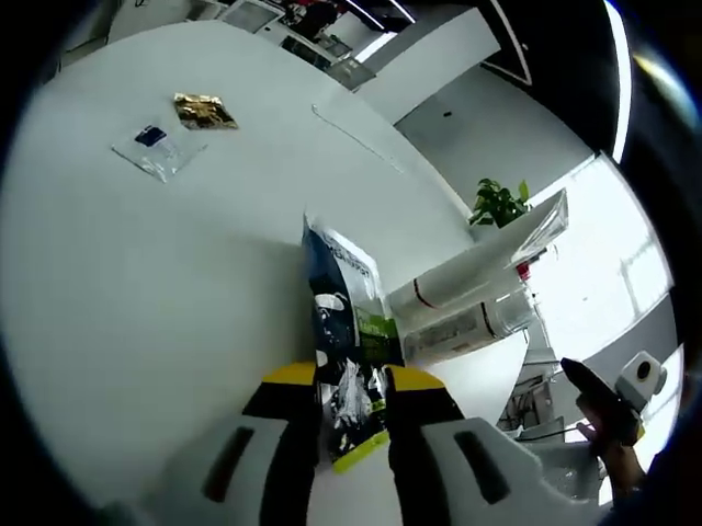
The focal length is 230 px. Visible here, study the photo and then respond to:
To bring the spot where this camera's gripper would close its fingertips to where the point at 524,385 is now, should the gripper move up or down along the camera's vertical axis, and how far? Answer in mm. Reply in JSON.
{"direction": "down", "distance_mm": 1062}

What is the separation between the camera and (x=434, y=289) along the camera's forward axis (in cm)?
18.9

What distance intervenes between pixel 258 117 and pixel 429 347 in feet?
1.008

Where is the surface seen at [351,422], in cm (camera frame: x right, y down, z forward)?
(-0.2, 8.2, 9.9)

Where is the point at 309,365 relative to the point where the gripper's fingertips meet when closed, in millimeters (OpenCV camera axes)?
(-19, -1, -21)

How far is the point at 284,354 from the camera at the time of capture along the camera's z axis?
0.122 metres

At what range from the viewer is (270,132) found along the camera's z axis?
0.730ft

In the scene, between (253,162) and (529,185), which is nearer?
(253,162)

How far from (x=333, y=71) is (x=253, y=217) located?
218.7cm

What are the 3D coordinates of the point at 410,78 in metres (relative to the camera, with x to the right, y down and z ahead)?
(0.659, -2.188, 2.034)

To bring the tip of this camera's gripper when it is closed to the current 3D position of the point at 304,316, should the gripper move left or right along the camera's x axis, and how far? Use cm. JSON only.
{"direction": "left", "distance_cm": 3.1}

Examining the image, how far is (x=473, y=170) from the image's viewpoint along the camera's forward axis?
2405 millimetres

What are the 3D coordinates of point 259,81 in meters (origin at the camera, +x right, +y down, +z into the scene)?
(-0.161, -0.305, 0.274)

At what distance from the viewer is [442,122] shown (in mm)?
2713

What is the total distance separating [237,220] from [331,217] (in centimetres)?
10.0

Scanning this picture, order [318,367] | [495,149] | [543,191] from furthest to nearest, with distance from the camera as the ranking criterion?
[495,149] → [543,191] → [318,367]

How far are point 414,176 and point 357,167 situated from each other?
0.333m

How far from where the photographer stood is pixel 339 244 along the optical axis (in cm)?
16.2

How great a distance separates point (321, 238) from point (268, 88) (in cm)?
32.6

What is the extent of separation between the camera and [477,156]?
7.783ft

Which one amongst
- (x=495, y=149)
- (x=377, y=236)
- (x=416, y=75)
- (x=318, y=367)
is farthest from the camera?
(x=495, y=149)

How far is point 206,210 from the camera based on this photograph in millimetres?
127

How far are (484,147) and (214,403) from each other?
10.459 feet

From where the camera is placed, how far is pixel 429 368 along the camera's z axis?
0.698ft

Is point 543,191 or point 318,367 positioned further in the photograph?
point 543,191

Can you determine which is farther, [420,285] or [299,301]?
[420,285]

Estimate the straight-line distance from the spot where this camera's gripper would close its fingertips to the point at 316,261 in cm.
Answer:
5.6
